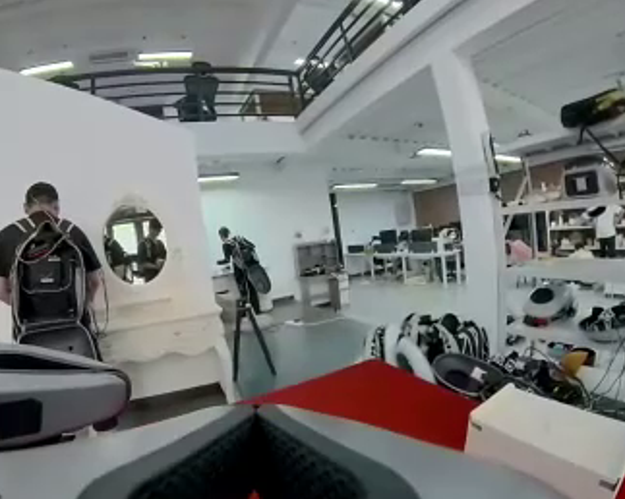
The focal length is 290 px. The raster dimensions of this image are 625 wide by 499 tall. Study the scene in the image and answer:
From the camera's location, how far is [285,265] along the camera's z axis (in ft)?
16.881

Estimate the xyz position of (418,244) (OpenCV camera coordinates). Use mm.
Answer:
(2249, -113, 6143)

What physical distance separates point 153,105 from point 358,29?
2.864 m

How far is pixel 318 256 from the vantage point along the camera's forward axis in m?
5.392

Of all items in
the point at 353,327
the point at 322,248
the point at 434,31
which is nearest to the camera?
the point at 434,31

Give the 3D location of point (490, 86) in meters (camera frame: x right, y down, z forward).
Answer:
(2.125, -1.903, 3.035)

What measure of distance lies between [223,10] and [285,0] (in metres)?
1.454

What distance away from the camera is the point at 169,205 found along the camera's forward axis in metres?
1.935

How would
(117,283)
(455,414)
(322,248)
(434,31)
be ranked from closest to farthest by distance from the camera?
(455,414)
(117,283)
(434,31)
(322,248)

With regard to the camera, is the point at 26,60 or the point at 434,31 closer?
the point at 434,31

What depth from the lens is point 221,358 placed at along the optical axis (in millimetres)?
1679

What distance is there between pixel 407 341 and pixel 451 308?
277.7 centimetres

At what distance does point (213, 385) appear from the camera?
1.980 meters

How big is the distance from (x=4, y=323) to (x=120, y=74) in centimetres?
345.9

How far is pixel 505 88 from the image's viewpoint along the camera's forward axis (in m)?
3.112

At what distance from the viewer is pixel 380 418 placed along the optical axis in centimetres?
55.4

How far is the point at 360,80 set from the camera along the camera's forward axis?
282.4cm

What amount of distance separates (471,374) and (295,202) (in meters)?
4.173

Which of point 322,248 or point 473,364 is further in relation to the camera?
point 322,248

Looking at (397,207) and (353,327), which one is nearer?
(353,327)

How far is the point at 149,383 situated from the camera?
1634mm

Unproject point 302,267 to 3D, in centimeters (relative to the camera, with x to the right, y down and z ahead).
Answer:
(-17.0, 32.9, 527.2)

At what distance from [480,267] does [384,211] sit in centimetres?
469.8
